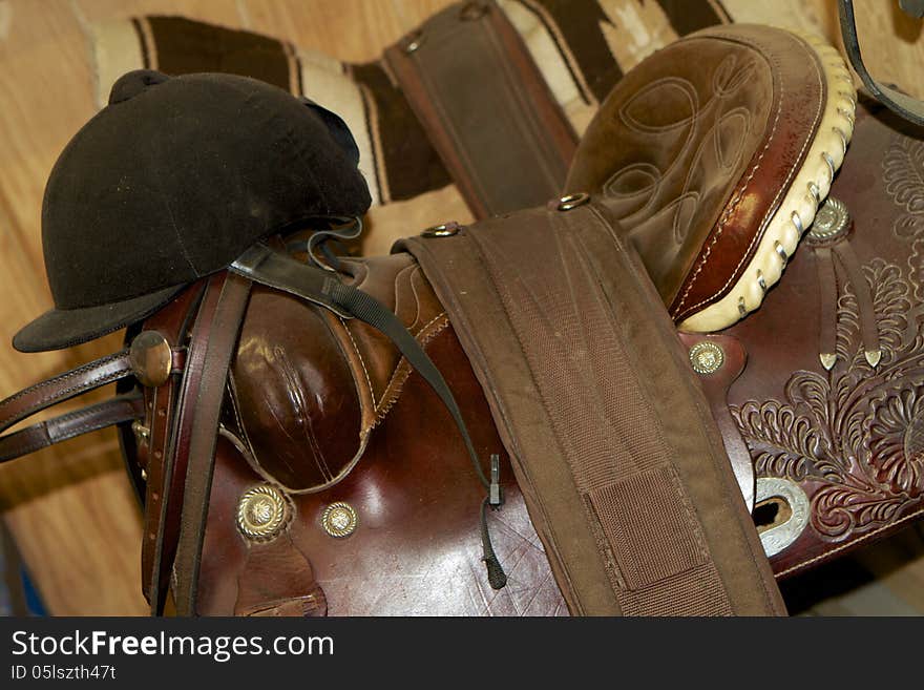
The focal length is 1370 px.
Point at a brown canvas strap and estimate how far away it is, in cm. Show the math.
Pixel: (600, 418)
Edge pixels: (492, 220), (707, 613)
Size in pixels = √((707 - 492)² + (613 - 220)²) = 448 px
Physical size ≈ 31.4 cm
Distance from the camera = focal length × physical size / size in pixels = 1370 × 31.4 / 448 = 96.0 cm
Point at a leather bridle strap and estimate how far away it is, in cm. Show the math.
Pixel: (202, 423)
Edge pixels: (180, 612), (224, 275)
Size in pixels = √((224 - 180)² + (612 - 275)²) = 340 px
Physical size ≈ 24.3 cm
Distance from the camera = focal length × physical size / size in pixels = 1370 × 24.3 / 340 = 97.9 cm
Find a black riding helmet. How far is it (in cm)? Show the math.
Pixel: (180, 193)
Edge pixels: (13, 341), (328, 111)
Size in pixels = √((328 - 13)² + (341 - 111)²) = 390 px
Physical size ≈ 28.3 cm
Distance from the camera = focal length × physical size / size in pixels = 1370 × 28.3 / 390 = 99.4 cm
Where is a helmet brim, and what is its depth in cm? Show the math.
Pixel: (88, 322)
Edge pixels: (13, 343), (183, 287)
Size in pixels = √((183 - 13)² + (343 - 287)²) = 179 px
Physical size ≈ 13.2 cm
Distance from the camera = focal length × physical size / size in pixels = 1370 × 13.2 / 179 = 101.0 cm
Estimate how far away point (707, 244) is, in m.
1.002
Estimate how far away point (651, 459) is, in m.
0.949
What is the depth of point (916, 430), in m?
0.998
